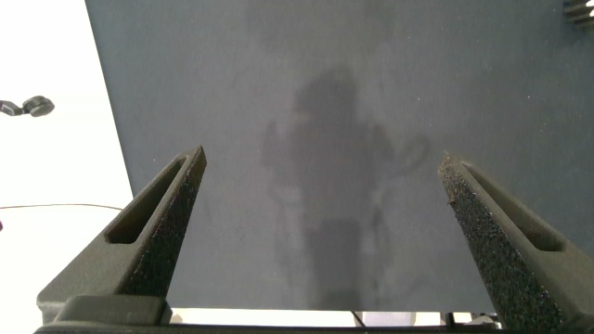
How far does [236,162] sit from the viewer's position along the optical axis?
0.33m

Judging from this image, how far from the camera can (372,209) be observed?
0.33 meters

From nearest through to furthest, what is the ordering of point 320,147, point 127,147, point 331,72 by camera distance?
point 331,72, point 320,147, point 127,147

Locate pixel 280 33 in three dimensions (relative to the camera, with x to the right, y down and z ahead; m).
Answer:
(-0.015, -0.127, 0.288)

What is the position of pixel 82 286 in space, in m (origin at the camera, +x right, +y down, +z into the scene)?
(-0.046, 0.026, 0.065)

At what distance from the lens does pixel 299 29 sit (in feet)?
0.94

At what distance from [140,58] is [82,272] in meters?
0.30

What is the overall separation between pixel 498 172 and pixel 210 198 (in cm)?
30.9

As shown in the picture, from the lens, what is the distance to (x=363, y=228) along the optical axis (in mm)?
336

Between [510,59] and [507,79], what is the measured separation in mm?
17

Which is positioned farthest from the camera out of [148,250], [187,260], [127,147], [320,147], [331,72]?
[187,260]

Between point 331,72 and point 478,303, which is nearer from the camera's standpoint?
point 331,72

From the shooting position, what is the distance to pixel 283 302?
374 mm

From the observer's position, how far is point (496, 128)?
29.3 cm

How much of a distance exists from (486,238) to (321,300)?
312mm

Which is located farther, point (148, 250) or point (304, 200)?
point (304, 200)

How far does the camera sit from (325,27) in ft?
0.93

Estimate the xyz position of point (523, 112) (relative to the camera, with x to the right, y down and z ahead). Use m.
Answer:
(0.218, -0.052, 0.286)

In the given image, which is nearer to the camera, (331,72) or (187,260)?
(331,72)

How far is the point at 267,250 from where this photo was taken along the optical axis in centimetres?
35.6

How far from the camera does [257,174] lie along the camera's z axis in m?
0.33

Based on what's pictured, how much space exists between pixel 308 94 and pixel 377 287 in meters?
0.24

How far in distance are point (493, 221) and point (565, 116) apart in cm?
28.6
